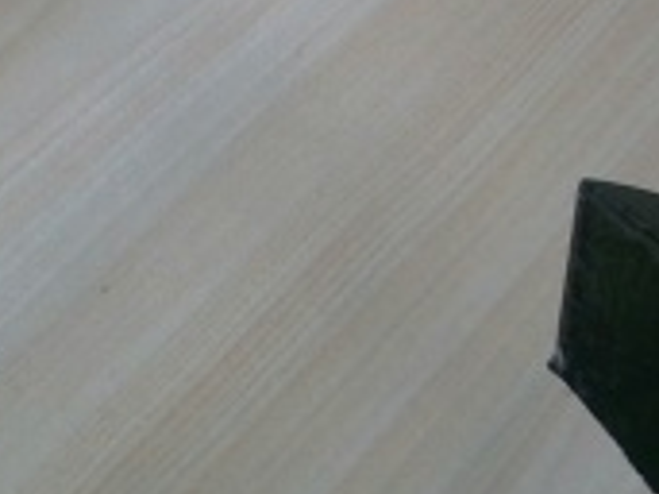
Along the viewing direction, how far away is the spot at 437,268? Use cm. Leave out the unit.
23.2
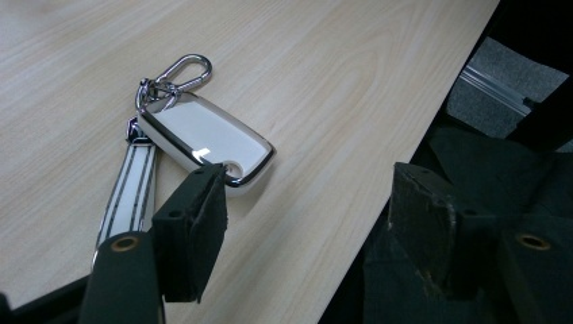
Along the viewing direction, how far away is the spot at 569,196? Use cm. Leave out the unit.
27.3
